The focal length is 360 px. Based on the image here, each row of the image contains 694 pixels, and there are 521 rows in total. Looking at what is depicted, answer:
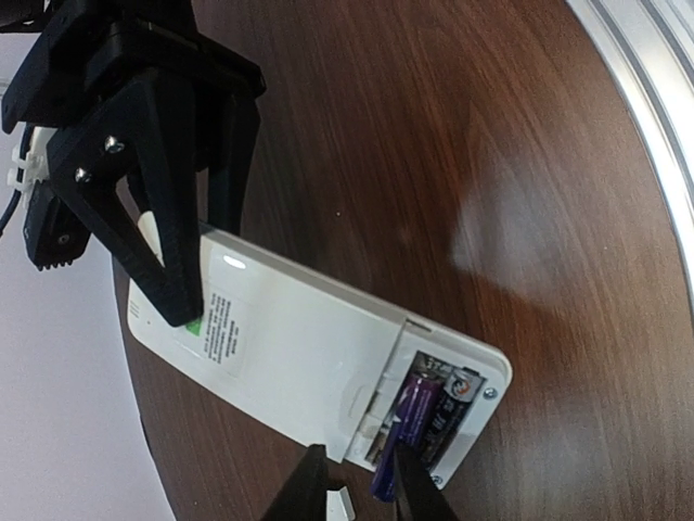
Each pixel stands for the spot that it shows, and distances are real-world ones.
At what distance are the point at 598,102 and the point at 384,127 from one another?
133 millimetres

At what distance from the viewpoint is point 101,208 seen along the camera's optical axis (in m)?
0.105

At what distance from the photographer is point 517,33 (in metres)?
0.170

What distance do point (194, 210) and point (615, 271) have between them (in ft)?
0.614

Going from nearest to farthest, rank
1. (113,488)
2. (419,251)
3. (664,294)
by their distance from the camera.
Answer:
(664,294) < (419,251) < (113,488)

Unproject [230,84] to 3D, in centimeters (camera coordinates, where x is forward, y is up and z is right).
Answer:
(11.7, 6.9, -4.6)

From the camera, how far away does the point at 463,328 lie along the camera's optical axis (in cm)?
20.2

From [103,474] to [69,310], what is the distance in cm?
29.7

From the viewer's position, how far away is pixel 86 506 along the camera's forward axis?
419 millimetres

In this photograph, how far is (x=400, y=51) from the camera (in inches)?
8.49

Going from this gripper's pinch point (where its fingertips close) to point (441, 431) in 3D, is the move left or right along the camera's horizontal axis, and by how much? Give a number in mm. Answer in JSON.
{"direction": "right", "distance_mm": 24}

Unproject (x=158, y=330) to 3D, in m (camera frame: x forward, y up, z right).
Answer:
(0.121, -0.022, -0.073)

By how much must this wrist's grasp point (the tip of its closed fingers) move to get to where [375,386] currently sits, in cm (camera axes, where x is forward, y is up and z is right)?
(0.6, 2.1, 0.4)

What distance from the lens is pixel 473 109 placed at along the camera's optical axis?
0.191 m

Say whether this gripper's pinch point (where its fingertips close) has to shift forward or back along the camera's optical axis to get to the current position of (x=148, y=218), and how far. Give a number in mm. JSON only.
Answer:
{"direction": "forward", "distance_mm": 21}

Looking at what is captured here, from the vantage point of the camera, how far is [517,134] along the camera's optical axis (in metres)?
0.178

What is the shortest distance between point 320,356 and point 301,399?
0.017m

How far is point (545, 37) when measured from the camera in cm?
16.1

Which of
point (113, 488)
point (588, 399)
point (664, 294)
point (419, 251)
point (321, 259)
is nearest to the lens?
point (664, 294)

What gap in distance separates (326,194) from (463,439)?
0.648ft

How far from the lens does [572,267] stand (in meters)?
0.166

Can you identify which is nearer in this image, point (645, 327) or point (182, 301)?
point (182, 301)

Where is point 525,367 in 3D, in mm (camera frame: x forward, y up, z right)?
(181, -52, 93)

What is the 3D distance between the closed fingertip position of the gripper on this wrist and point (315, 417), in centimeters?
2.1

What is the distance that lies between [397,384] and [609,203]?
0.475ft

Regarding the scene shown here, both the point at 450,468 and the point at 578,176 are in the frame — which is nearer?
the point at 450,468

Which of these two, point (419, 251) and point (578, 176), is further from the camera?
point (419, 251)
